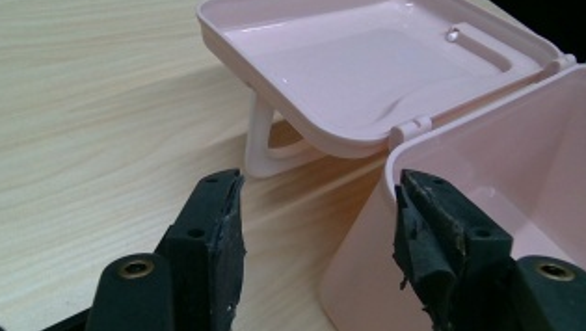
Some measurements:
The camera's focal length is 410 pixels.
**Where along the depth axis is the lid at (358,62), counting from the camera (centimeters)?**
28.2 cm

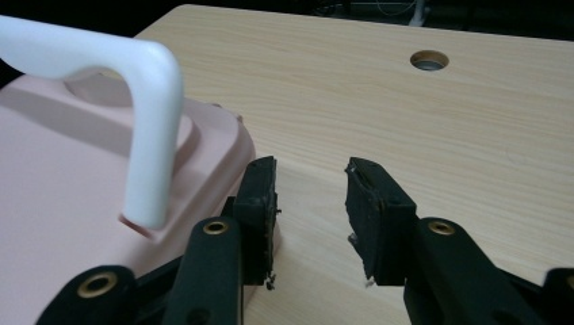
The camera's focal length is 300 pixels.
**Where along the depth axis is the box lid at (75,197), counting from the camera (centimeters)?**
14.6 cm

